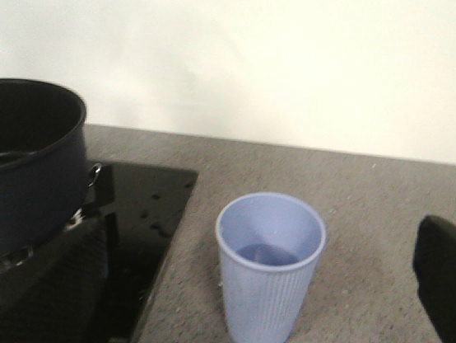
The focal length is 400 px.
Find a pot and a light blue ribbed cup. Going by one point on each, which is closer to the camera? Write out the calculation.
Pot: pixel (43, 115), depth ≈ 39.7 cm
Light blue ribbed cup: pixel (269, 233), depth ≈ 34.9 cm
Compare the depths: 34.9 < 39.7
Answer: light blue ribbed cup
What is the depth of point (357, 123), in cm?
61.8
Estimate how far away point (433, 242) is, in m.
0.106
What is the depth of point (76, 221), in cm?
42.8
